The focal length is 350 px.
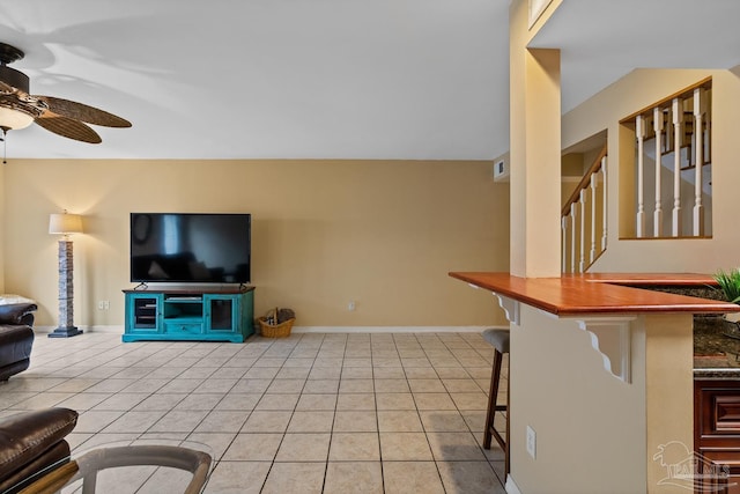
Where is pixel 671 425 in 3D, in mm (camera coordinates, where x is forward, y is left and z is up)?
(931, -794, -469)

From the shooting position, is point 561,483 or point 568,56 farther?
point 568,56

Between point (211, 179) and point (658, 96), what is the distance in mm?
5095

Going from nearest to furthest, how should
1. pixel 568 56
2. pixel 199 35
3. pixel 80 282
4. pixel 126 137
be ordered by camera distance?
pixel 568 56, pixel 199 35, pixel 126 137, pixel 80 282

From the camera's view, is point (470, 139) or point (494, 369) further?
point (470, 139)

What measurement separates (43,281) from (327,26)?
5782 mm

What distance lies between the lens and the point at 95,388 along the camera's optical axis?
3.16m

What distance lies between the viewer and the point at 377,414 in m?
2.67

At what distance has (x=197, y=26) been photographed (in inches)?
80.4

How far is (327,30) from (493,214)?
3.81 meters

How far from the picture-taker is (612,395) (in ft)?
3.55

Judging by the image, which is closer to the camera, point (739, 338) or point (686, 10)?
point (739, 338)

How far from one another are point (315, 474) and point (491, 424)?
3.60 ft

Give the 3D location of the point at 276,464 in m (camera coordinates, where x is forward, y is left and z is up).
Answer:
(2.06, 0.54, -1.27)

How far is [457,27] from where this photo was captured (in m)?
2.04

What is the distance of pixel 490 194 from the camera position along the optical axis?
518 centimetres

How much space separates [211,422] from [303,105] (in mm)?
2688

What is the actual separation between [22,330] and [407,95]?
4.18 m

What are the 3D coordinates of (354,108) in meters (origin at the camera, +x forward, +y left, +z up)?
(3.28, 0.14, 1.29)

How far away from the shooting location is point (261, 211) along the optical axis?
16.9 ft

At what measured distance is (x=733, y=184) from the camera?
1838 mm

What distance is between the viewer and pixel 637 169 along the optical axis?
8.36ft

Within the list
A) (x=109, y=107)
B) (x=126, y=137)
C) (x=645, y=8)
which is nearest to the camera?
(x=645, y=8)
